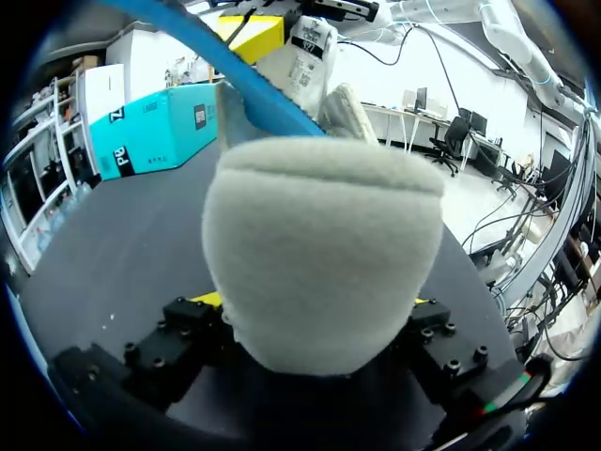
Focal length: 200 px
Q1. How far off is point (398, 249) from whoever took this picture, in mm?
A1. around 43 millimeters

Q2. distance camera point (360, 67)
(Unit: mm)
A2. around 2250 millimeters

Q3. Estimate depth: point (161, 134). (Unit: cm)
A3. around 26.3 centimeters

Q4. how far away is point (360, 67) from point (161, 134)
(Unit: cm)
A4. around 314.3 centimeters

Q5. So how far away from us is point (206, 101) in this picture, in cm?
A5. around 37.0 centimeters

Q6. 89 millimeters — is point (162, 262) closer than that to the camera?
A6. nope

